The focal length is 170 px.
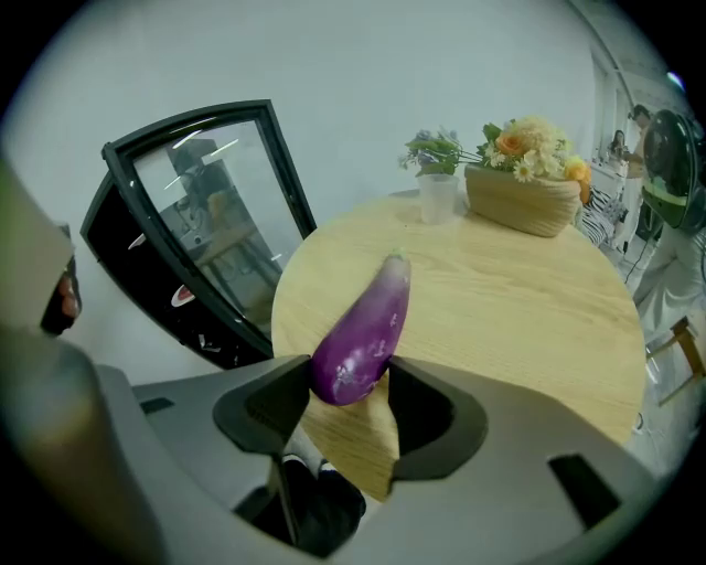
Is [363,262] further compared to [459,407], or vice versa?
[363,262]

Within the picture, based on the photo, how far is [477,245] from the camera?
20.8 cm

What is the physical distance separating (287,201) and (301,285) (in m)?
0.344

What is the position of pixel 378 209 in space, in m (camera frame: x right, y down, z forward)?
(0.060, -0.158, 0.364)

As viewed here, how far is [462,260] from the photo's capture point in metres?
0.191

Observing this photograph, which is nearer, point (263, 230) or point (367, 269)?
point (367, 269)

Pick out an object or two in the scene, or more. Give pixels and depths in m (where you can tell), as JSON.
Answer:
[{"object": "clear cup", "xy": [438, 199]}, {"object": "purple eggplant", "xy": [365, 329], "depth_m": 0.098}]

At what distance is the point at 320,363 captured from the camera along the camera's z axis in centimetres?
8.7

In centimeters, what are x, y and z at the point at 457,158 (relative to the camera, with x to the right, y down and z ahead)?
(22.9, -26.2, 28.3)

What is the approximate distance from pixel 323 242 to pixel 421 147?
296 millimetres

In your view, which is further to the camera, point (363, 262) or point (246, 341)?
point (246, 341)

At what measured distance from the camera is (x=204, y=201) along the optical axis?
0.265 m

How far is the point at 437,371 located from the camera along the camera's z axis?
0.064 metres

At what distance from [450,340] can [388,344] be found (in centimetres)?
6.8

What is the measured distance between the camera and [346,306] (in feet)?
0.581

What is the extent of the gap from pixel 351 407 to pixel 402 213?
332mm

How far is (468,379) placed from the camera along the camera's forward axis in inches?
2.06

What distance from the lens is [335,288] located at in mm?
201
